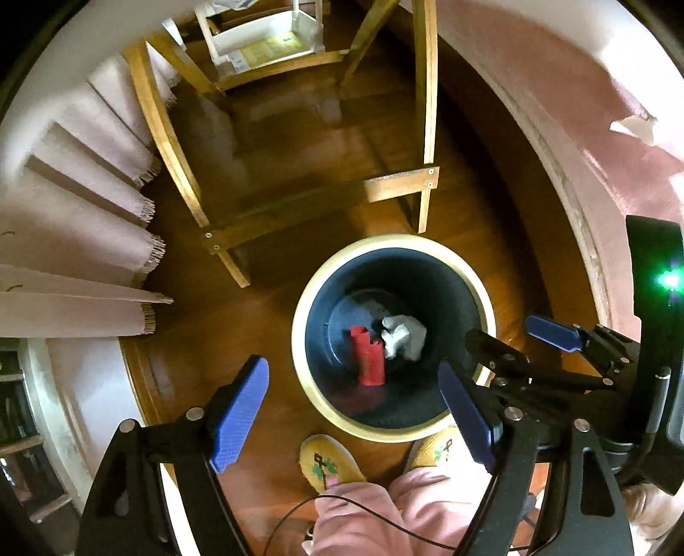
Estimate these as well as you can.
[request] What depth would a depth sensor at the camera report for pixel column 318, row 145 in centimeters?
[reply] 58.4
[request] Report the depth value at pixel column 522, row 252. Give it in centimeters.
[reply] 56.3
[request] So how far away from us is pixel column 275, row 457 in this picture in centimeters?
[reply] 48.4
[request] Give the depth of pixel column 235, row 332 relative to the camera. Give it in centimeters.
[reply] 51.4
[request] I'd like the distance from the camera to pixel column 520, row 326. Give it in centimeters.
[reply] 54.2
